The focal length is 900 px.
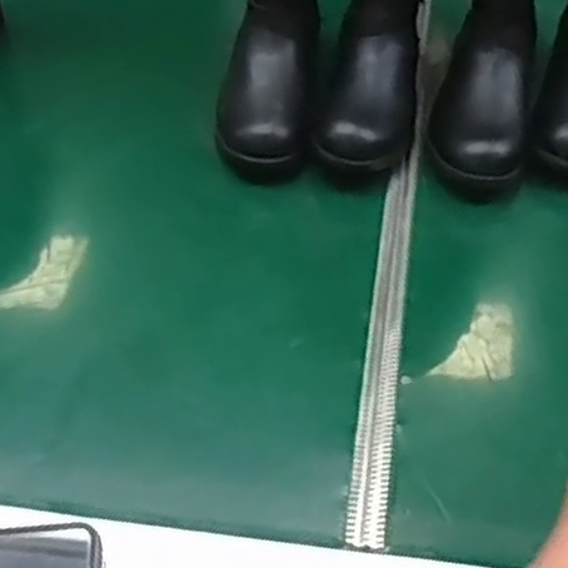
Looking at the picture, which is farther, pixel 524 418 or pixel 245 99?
pixel 245 99

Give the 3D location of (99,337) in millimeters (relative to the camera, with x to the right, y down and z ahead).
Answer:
(-122, 34, 619)

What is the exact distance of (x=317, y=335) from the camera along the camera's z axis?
63.0cm

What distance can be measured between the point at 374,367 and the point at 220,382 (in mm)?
103

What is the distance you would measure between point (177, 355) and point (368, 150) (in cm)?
24.0

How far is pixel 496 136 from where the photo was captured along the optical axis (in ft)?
2.408

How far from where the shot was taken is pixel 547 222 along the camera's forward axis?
28.68 inches

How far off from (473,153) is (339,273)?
0.165 meters

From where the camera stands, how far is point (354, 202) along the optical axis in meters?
0.753

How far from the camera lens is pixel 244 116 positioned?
778 mm

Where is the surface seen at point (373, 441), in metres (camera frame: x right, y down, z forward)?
(0.056, 0.097, 0.573)

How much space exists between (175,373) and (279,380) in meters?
0.069

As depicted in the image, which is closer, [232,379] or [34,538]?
[34,538]

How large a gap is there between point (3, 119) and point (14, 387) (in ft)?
1.113

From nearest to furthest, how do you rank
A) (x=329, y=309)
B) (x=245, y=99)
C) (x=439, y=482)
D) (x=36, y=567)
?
1. (x=36, y=567)
2. (x=439, y=482)
3. (x=329, y=309)
4. (x=245, y=99)

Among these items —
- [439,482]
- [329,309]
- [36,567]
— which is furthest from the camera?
[329,309]

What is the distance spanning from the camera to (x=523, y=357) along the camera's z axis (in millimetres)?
625

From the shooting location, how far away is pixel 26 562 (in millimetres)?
480

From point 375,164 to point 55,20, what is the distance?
627 millimetres

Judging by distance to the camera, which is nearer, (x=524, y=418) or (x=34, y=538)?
(x=34, y=538)

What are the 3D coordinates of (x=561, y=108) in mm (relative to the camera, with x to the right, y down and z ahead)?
(241, -152, 757)

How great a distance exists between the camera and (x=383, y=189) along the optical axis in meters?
0.759

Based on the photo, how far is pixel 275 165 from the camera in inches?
30.10
